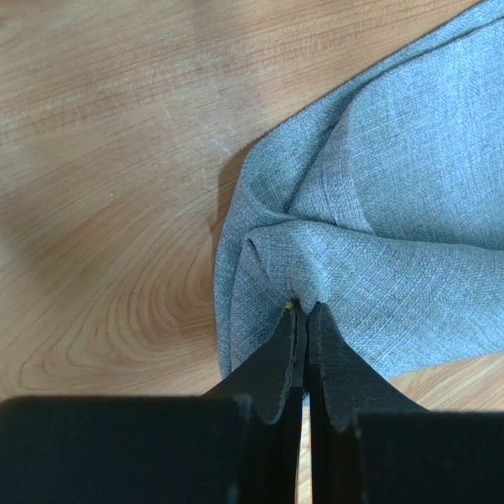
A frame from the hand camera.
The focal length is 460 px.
- am i left of the cloth at (430, 214)
True or false?
- true
- What's the along-axis gap between the gripper tips and the cloth at (430, 214)? Answer in centimeters. Tell me briefly.
- Still 5.2 centimetres.
